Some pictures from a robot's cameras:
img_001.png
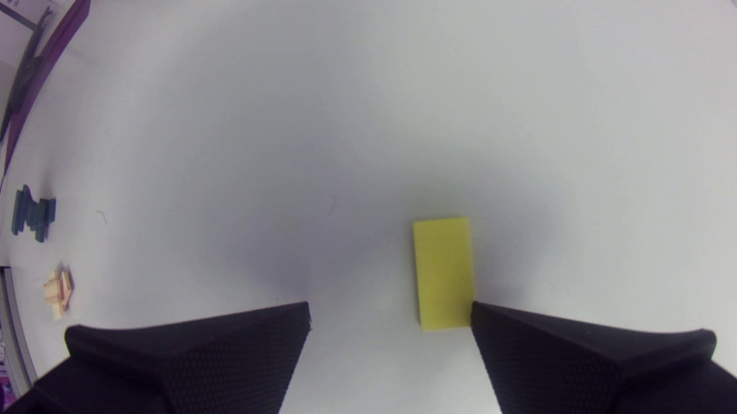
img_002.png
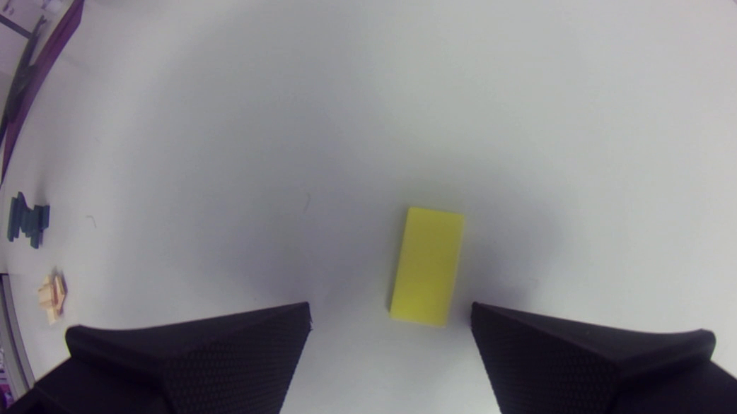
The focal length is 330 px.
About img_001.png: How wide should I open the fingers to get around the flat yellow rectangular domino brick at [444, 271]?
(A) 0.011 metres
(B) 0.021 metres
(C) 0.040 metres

B

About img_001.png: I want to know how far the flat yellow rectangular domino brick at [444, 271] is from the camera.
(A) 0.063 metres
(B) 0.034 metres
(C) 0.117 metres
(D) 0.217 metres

C

